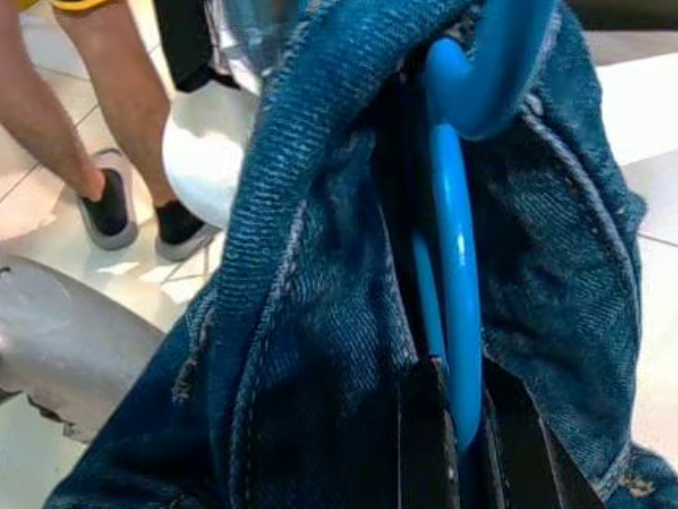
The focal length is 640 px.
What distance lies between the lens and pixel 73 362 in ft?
1.362

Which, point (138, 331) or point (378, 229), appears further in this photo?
point (138, 331)

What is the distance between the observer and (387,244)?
0.363ft

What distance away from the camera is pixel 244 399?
0.106m

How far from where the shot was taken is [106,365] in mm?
434

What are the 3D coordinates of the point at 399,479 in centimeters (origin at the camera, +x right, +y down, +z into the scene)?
(0.7, 2.5, 7.1)

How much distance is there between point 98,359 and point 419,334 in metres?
0.364

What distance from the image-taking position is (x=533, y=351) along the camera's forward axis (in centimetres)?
12.5

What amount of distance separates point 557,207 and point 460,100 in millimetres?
41

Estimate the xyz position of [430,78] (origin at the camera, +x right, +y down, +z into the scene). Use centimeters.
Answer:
(1.2, -2.3, 8.4)

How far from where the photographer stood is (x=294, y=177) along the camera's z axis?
3.81 inches

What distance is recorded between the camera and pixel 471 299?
0.082 metres

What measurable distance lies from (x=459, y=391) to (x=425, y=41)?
4.7 centimetres

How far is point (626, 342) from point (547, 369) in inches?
0.64

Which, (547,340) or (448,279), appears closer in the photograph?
(448,279)

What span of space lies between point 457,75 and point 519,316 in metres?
0.060

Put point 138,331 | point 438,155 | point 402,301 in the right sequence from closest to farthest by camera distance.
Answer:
point 438,155, point 402,301, point 138,331

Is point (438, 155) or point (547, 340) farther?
point (547, 340)

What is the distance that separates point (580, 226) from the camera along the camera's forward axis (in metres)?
0.110

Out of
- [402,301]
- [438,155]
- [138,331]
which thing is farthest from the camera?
[138,331]

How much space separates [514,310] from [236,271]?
0.055 meters

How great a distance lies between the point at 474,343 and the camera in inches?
3.21

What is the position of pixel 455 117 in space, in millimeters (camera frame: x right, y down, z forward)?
(15, -17, 80)
